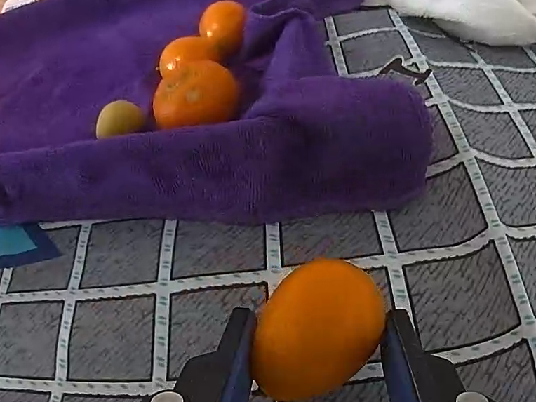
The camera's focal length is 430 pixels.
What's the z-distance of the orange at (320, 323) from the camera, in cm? Looks like 10.2 centimetres.
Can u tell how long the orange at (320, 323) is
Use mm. Roughly 41 millimetres at its longest.
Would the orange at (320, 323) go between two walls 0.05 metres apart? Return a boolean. true
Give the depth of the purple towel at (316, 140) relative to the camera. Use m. The camera is 0.153 metres from the purple towel at (316, 140).
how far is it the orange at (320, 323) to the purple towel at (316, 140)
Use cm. They're about 7.3 centimetres apart.
